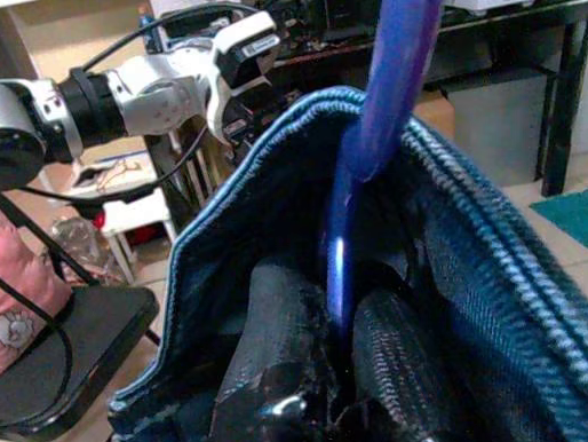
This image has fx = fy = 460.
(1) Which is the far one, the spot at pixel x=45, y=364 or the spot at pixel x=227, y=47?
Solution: I'd go with the spot at pixel x=45, y=364.
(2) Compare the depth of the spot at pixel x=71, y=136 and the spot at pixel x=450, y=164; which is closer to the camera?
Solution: The spot at pixel x=450, y=164 is nearer.
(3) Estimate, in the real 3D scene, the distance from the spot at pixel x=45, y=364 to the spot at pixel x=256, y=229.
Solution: My estimate is 93.2 centimeters.
